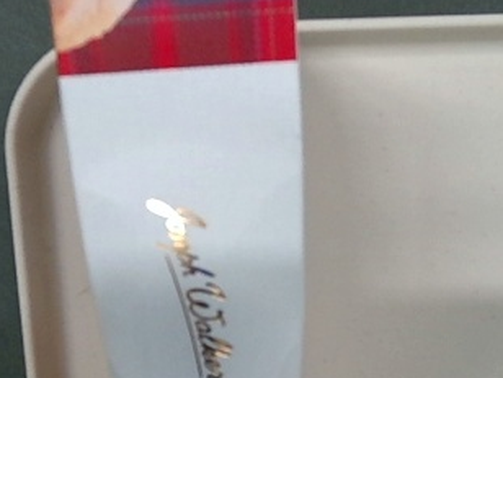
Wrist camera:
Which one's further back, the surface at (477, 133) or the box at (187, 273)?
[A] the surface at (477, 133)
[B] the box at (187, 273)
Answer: A
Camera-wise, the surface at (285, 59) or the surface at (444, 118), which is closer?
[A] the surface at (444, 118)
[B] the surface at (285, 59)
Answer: B
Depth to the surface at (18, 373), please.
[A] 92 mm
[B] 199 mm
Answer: B
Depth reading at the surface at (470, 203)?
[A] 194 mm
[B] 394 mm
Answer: A
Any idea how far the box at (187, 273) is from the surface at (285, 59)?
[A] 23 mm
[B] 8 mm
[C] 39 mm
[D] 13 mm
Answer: C
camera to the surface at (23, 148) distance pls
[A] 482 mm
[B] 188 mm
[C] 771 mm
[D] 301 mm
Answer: B
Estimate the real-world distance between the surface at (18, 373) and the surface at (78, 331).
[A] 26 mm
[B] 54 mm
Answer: A
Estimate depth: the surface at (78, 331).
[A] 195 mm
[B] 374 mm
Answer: A
